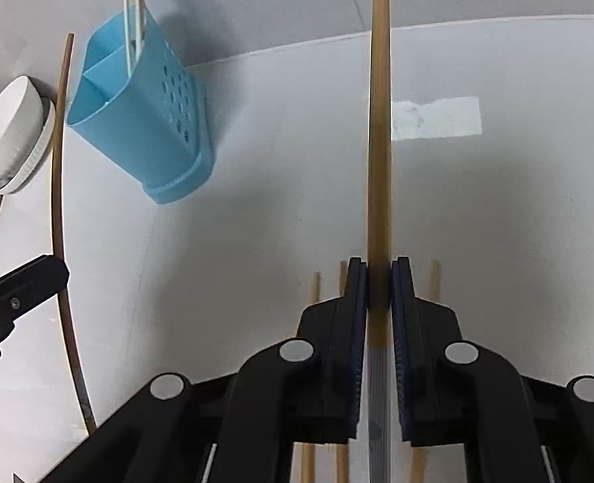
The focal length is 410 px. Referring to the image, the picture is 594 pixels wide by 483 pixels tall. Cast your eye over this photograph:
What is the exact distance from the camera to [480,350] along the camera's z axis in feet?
0.260

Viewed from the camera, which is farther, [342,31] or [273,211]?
[342,31]

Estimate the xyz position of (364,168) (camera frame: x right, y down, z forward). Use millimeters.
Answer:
(55, -59, 328)

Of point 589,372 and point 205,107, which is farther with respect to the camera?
point 205,107

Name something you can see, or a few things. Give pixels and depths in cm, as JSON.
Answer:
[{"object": "blue two-compartment holder", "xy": [137, 122], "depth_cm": 30.8}, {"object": "lighter chopstick", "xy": [380, 68], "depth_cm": 12.8}]

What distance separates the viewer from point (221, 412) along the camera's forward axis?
79 mm

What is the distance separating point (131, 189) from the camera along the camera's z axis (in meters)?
0.432

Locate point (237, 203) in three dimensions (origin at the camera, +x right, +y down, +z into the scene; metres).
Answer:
(-0.053, -0.032, 0.365)

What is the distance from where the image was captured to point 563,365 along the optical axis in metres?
0.216

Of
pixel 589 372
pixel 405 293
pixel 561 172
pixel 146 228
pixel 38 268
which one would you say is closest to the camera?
pixel 405 293

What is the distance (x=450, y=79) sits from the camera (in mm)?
328

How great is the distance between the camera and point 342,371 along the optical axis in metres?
0.083

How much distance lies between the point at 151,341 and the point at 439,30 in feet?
1.322

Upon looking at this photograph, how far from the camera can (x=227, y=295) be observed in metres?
0.334

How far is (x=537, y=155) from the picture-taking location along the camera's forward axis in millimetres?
271

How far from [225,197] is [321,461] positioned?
0.236m

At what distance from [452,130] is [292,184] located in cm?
14.1

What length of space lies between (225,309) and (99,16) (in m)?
0.380
